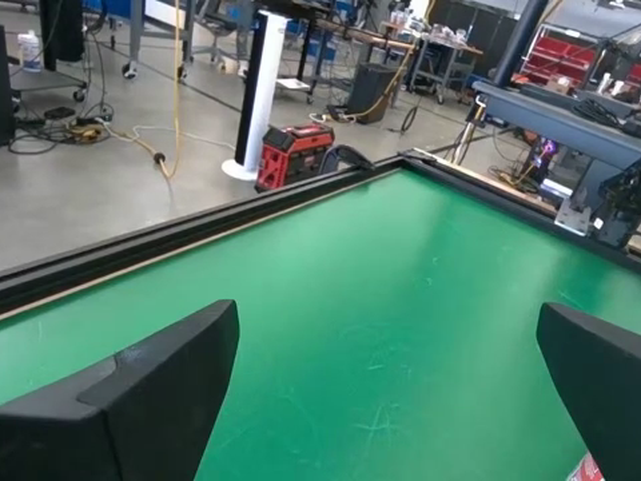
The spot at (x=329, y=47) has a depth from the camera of 475.8 cm.
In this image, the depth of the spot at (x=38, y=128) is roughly 247.5 cm.
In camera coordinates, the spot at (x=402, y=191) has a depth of 67.9 cm.
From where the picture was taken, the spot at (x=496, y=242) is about 59.2 cm away.
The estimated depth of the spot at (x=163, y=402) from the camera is 7.3 cm.
